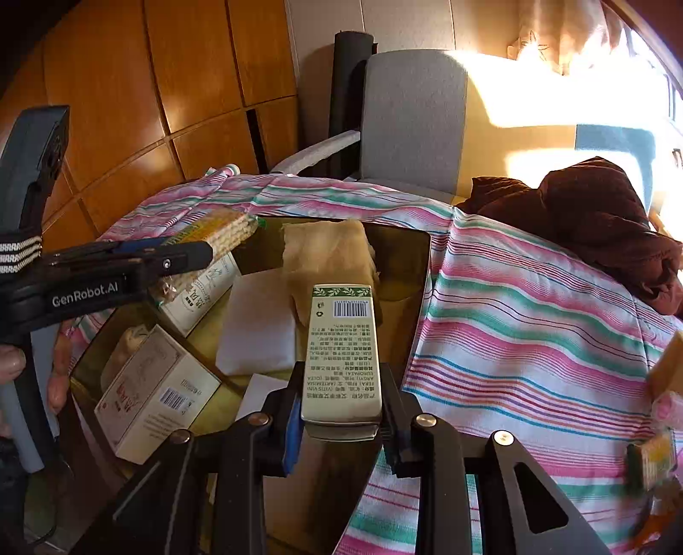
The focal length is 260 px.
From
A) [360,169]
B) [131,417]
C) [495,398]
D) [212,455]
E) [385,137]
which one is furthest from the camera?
[360,169]

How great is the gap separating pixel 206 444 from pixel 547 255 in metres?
0.393

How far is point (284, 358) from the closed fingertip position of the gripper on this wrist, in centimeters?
6.1

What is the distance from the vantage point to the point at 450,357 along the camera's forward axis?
0.187m

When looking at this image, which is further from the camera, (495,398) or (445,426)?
(495,398)

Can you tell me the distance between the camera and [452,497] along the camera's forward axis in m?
0.045

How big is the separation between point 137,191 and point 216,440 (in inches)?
37.04

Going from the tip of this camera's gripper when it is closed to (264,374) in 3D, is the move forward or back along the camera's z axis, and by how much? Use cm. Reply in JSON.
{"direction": "forward", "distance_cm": 4.9}

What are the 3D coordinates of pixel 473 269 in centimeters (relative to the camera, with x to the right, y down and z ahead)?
(14.3, -3.3, 25.7)

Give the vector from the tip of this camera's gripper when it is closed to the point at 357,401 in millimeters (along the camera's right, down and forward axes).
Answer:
(5, 0, -38)

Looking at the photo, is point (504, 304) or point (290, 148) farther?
point (290, 148)

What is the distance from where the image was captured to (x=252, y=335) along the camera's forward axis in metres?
0.187

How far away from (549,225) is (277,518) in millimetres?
481

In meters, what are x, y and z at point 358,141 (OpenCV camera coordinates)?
(0.067, -0.593, 0.854)

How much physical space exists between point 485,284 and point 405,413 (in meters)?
0.209

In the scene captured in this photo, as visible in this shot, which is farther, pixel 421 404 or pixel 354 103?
pixel 354 103

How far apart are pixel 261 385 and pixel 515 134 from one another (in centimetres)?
90.5

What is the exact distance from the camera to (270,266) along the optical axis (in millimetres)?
289

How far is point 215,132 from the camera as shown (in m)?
0.802

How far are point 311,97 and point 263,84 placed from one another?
0.281 meters

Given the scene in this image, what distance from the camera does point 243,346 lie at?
18.2cm

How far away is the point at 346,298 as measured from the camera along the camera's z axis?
12.5 cm

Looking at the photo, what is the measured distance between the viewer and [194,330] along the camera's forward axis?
0.228 m

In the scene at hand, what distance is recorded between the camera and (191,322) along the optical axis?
0.224 m

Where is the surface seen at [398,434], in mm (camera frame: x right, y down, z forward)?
(18, 42, 73)

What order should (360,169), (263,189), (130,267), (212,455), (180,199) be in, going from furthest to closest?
1. (360,169)
2. (180,199)
3. (263,189)
4. (130,267)
5. (212,455)

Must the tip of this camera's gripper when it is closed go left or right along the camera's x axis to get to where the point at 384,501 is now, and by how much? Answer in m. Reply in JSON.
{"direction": "right", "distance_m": 0.026}
